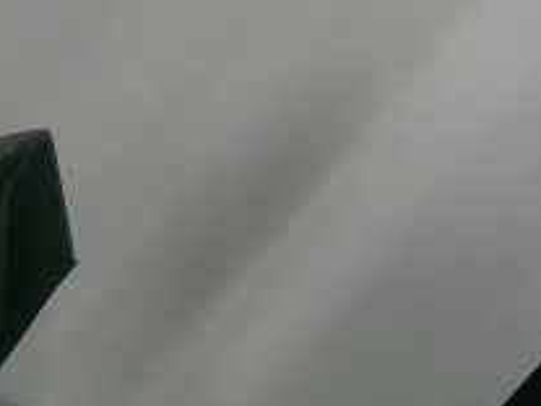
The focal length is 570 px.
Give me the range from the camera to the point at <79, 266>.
179 mm
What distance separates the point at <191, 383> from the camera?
190 mm
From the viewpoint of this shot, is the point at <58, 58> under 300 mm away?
yes
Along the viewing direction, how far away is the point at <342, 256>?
181 mm
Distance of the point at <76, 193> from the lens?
173 mm
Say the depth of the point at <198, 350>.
187 mm
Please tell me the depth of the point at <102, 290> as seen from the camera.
181 mm
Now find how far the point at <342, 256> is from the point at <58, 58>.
103 mm
